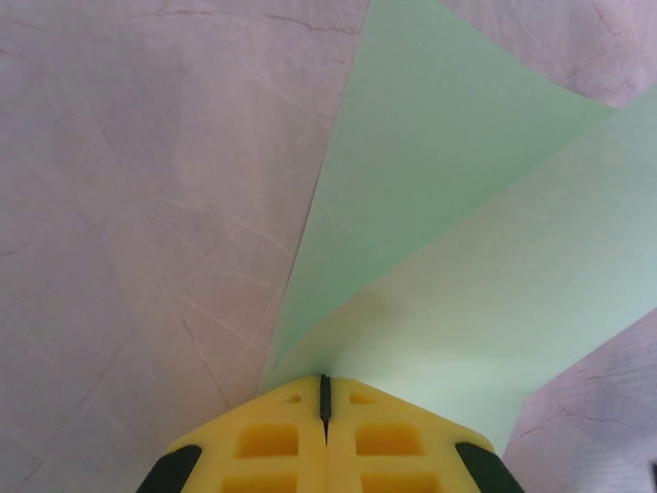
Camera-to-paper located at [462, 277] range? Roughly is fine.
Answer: Roughly 4 inches.
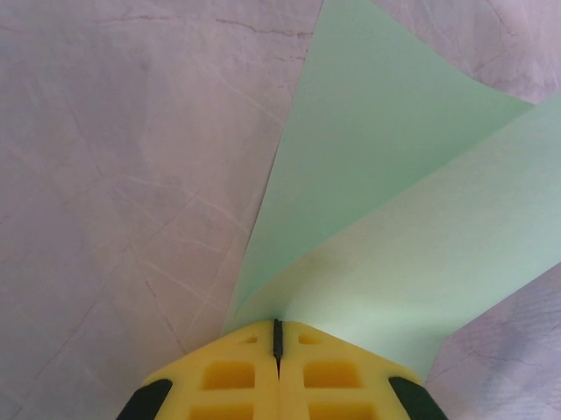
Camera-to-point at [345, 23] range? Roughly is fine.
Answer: Roughly 3 inches.
